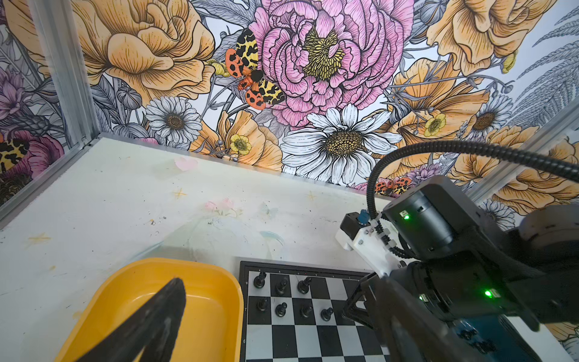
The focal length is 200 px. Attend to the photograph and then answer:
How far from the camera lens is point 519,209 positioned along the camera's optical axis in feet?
2.097

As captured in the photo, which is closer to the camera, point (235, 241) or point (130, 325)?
point (130, 325)

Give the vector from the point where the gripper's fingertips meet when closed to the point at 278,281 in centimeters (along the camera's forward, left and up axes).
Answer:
(24.9, 0.6, -11.8)

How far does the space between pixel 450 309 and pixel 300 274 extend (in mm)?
218

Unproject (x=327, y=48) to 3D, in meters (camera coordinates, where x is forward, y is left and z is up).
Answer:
(0.438, -0.097, 0.254)

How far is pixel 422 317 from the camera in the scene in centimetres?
7.2

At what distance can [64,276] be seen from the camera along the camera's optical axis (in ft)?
0.898

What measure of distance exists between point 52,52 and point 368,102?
66.0cm

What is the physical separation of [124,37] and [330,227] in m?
0.583

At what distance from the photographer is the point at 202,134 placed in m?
0.538

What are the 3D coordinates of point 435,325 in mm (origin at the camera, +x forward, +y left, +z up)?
(67, -51, -47)

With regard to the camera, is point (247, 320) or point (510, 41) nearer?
point (247, 320)

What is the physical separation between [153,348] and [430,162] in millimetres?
786

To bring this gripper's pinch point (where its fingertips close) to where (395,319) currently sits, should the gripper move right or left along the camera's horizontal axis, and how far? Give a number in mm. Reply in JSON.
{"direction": "right", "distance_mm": 50}

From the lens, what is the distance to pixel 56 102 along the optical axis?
1.363 ft

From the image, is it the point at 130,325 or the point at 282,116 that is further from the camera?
the point at 282,116

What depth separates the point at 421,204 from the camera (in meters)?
0.197

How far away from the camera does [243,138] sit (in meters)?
0.552

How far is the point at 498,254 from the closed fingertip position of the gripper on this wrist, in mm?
193

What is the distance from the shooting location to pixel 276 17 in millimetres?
400

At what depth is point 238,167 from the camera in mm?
556

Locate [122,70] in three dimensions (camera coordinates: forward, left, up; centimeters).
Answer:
(43.6, 34.3, 21.0)

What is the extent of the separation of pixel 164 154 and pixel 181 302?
485 mm

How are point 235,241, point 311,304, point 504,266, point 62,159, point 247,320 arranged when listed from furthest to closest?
point 62,159 > point 235,241 > point 311,304 > point 247,320 > point 504,266

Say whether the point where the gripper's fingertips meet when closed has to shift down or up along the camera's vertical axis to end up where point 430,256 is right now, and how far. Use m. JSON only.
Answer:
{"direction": "down", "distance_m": 0.026}

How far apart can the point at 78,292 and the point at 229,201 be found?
26.1 centimetres

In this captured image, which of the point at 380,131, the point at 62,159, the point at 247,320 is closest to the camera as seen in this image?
the point at 247,320
